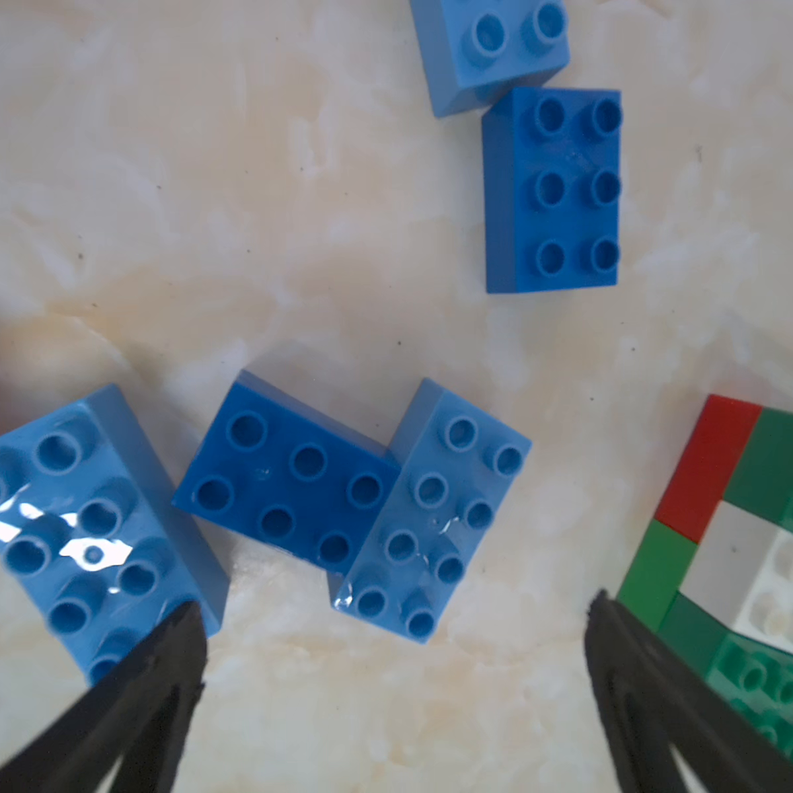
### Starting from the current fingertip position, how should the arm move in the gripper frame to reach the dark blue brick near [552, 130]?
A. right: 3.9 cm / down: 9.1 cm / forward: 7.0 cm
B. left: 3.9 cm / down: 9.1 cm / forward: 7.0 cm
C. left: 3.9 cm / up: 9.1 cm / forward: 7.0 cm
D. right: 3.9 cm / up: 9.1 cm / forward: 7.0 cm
D

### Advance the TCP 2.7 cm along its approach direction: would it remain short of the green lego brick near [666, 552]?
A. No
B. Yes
B

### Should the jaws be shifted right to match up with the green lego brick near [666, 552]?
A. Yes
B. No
A

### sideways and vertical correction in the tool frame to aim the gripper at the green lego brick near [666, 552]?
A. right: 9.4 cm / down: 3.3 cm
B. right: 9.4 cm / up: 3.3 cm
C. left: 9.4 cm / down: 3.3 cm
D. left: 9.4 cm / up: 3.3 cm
A

